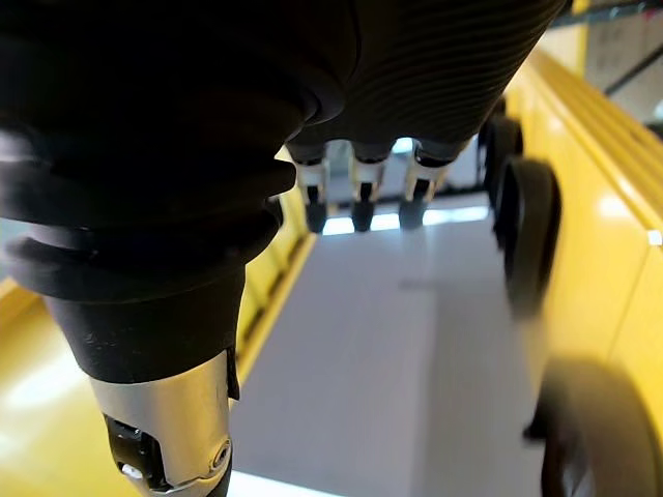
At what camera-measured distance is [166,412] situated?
72mm

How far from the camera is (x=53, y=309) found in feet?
0.20

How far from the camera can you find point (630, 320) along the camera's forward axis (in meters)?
0.23

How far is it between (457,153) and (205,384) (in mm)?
104

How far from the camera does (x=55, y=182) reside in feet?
0.16

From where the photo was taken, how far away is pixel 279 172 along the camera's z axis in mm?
68

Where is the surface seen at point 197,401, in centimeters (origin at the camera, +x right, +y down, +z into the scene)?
(-3.0, 3.3, 7.4)

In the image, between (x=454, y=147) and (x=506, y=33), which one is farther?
(x=454, y=147)

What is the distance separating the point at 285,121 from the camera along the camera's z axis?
0.207 feet

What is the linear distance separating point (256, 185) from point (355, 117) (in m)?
0.04

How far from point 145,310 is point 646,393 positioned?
28.1 cm

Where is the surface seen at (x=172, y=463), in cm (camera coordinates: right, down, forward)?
(-3.7, 4.9, 7.5)

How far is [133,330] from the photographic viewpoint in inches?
2.46

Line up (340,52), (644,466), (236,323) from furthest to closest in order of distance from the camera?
(644,466)
(236,323)
(340,52)

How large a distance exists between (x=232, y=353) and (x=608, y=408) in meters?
0.27

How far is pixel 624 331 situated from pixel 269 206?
29.6 centimetres

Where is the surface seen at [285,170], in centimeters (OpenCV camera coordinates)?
(-0.8, -2.0, 6.9)

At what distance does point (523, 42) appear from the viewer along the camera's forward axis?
6.5 centimetres

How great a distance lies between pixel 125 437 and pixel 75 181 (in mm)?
58

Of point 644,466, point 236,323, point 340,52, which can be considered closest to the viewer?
point 340,52

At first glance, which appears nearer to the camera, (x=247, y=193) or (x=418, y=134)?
(x=247, y=193)

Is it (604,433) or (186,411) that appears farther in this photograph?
(604,433)

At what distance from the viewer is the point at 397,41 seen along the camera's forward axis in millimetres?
63
